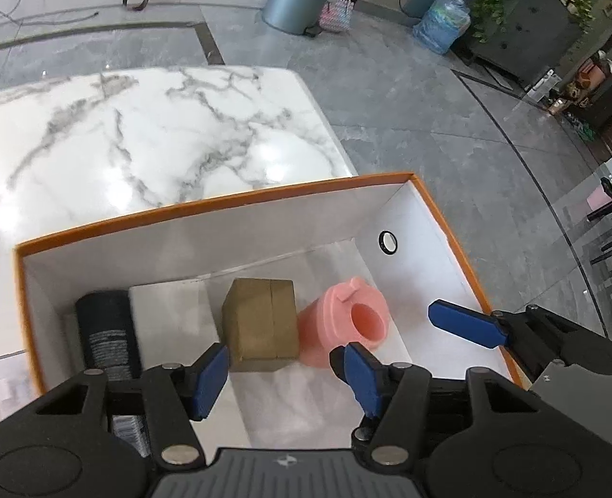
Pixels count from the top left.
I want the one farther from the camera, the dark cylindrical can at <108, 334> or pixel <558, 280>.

pixel <558, 280>

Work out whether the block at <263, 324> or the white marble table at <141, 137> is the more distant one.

the white marble table

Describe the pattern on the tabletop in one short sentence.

It has grey marble-like veins running across a white surface.

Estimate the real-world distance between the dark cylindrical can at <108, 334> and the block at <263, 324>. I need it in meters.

0.110 meters

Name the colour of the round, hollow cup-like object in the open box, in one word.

Pink

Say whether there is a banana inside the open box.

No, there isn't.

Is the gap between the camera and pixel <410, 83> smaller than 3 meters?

yes

